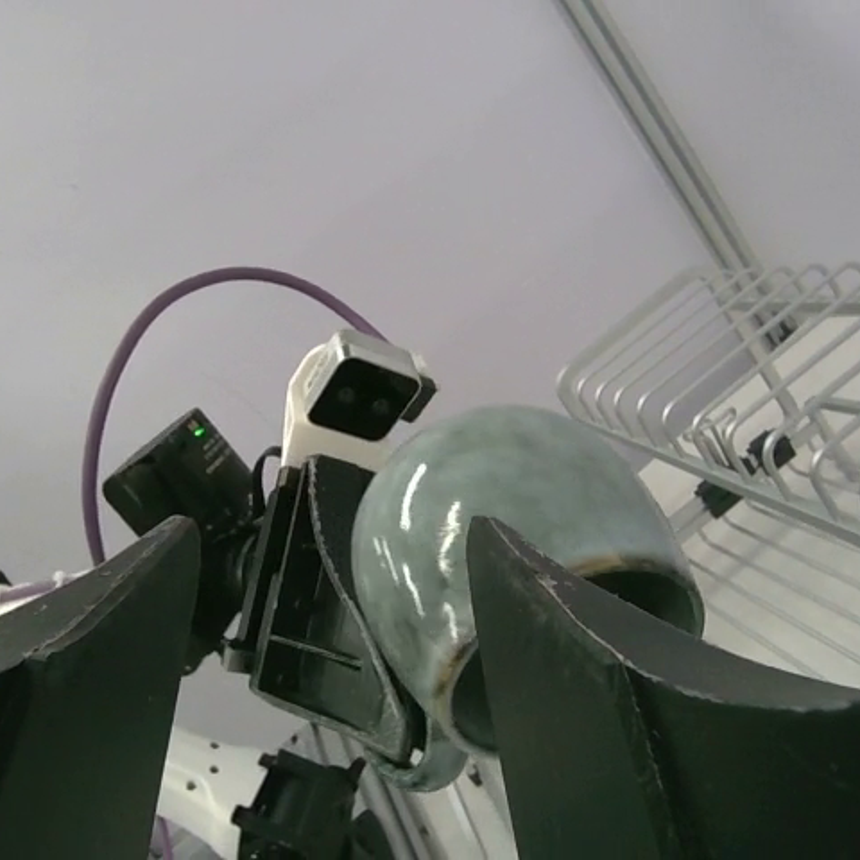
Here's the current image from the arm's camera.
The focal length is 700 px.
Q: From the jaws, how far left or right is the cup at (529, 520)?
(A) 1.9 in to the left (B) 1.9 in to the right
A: (B) 1.9 in to the right
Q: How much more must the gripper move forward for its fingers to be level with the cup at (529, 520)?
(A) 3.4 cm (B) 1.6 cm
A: (B) 1.6 cm
